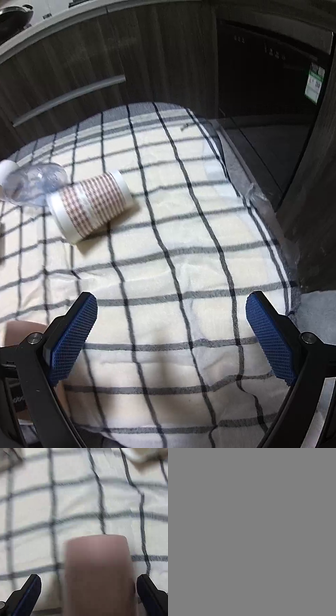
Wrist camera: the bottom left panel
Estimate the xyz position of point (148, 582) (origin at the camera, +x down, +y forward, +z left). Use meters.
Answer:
(0.035, 0.091, -0.045)

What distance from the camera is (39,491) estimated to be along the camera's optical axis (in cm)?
17.1

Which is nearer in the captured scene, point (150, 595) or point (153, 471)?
point (150, 595)

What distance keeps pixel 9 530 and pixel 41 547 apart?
4.9cm

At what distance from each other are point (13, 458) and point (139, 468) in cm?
18.1

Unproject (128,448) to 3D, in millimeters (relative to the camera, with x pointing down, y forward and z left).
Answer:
(-116, 172, -61)

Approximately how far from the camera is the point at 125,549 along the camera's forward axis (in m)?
0.121

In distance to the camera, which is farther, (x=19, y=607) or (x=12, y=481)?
(x=12, y=481)

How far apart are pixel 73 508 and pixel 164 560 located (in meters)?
0.131

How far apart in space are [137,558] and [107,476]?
4.25 inches

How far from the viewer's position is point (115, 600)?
0.099 metres

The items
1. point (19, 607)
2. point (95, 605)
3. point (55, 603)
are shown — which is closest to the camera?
point (19, 607)

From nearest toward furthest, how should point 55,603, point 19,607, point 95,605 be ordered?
point 19,607
point 95,605
point 55,603

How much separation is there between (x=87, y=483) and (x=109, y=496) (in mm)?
31

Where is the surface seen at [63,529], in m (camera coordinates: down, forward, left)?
(-0.003, 0.167, 0.024)

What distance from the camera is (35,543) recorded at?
0.543ft

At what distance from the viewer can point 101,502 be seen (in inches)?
6.67

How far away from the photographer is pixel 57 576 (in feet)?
0.529

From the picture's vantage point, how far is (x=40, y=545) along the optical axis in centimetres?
16.5

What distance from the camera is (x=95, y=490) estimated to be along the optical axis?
0.560 feet

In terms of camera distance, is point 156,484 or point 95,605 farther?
point 156,484

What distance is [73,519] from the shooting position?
16.8 centimetres

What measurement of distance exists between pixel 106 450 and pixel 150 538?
0.426 ft
